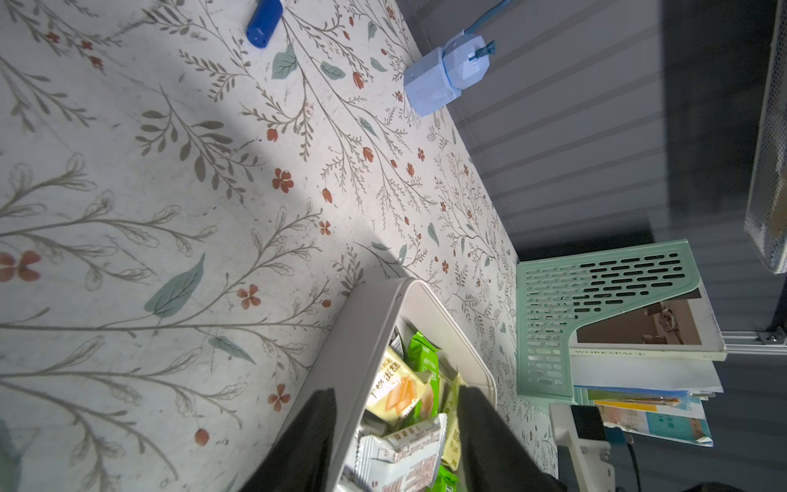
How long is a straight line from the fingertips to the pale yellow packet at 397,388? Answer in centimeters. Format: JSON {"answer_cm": 12.4}
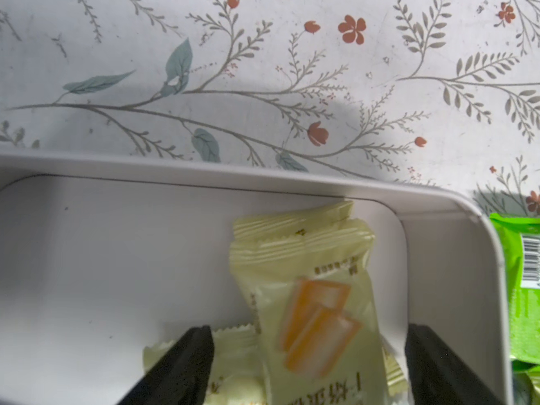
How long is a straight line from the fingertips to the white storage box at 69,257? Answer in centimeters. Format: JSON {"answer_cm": 10.0}
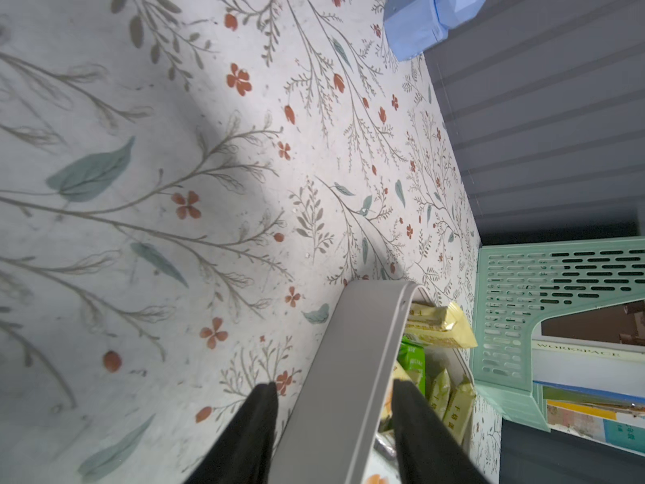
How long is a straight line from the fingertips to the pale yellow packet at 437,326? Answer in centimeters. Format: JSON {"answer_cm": 13.6}
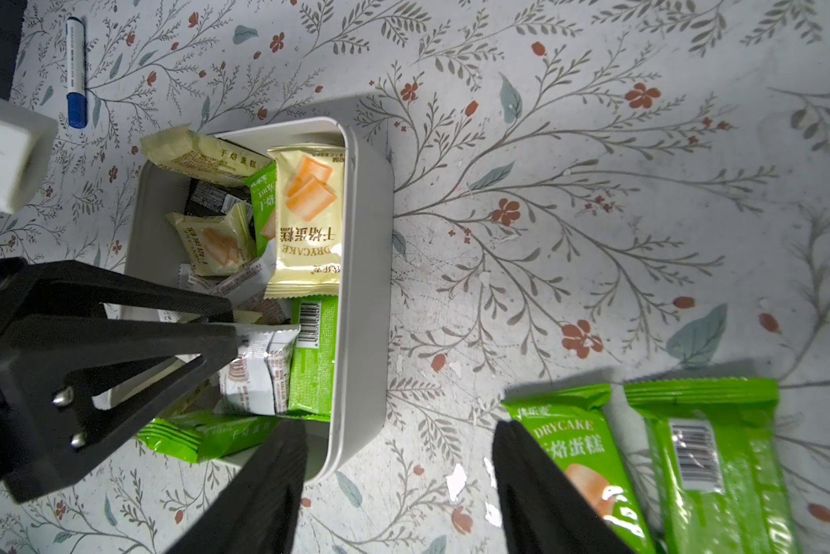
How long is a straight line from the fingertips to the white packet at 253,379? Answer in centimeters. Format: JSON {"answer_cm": 13.6}
